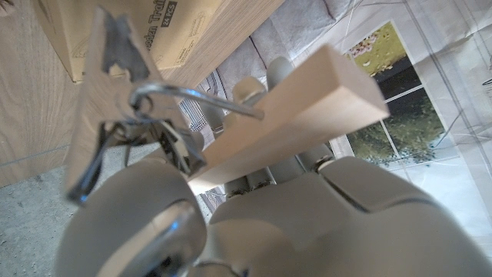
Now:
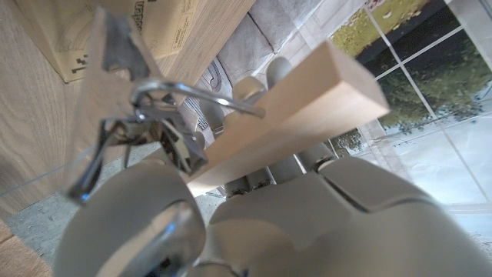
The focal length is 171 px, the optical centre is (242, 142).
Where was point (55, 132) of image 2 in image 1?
[46, 119]
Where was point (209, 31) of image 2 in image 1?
[211, 47]
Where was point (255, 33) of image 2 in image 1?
[254, 55]
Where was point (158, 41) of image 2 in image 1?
[164, 56]
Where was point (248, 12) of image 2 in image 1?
[250, 36]
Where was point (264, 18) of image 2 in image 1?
[263, 44]
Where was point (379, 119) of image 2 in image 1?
[354, 151]
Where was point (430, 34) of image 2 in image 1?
[399, 86]
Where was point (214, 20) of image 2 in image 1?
[217, 39]
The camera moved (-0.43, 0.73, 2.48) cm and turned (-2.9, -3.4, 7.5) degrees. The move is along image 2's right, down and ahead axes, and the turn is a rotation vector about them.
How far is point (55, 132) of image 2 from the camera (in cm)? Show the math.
Same point in image 1: (46, 119)
Lens distortion: small
Corrected for the turn = (46, 119) rotated by (2.9, 3.4, -7.5) degrees = (66, 136)
Shift in x = 66 - 55 = 11 px
Pixels from centre = 66 - 242 = -176 px
Depth = (focal length · move right - pixels from centre · move ahead) / shift = (171 · (-0.43) - (-176) · 2.48) / 11 = (-73.53 - (-436.48)) / 11 = 362.95 / 11 = 33.0 cm
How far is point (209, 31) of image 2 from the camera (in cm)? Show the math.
Same point in image 1: (211, 47)
Lens distortion: small, but non-square pixels can throw off triangulation
Depth ≈ 40.0 cm
